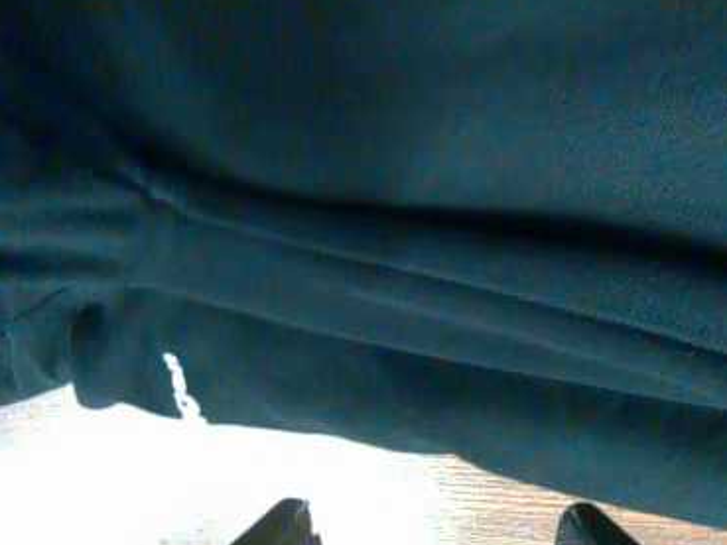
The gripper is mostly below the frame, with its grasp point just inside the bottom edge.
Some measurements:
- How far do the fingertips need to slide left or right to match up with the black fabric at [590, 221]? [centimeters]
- Estimate: 3.7 centimeters to the right.
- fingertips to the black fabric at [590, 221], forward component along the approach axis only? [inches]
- Still 2.9 inches.
